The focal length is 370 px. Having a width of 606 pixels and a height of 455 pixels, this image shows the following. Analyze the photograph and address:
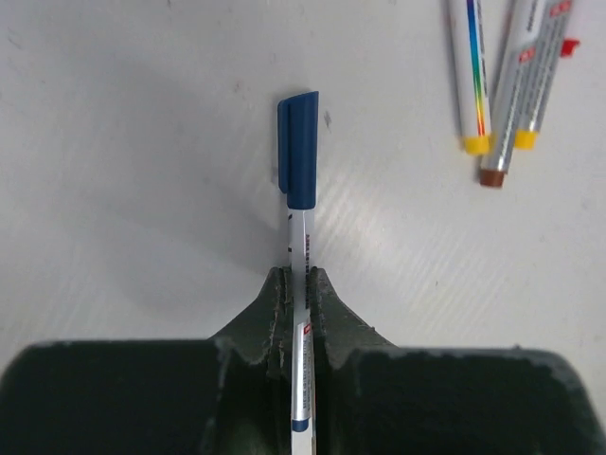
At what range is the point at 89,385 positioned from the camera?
3.2 centimetres

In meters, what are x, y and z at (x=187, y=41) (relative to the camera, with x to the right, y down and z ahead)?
(-0.039, -0.064, 0.123)

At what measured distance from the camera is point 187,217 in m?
0.139

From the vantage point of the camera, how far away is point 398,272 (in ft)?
0.539

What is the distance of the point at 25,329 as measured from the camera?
137mm

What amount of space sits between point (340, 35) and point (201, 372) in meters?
0.132

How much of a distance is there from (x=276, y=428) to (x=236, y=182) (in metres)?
0.094

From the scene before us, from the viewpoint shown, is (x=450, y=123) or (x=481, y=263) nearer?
(x=450, y=123)

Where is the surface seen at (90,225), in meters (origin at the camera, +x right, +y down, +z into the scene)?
(-0.076, -0.002, 0.132)

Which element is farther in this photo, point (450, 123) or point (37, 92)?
point (450, 123)

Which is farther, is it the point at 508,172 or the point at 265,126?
the point at 508,172

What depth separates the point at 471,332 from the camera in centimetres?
18.2

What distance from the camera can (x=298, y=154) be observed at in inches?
5.18

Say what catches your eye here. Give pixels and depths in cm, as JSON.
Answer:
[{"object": "blue cap", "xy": [299, 151], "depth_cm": 13.1}, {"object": "table", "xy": [113, 143], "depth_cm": 12.7}]

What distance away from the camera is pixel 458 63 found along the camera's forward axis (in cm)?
13.9

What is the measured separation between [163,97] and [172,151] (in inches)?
0.72

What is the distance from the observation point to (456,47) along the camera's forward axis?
138 mm

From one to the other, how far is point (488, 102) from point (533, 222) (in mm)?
65
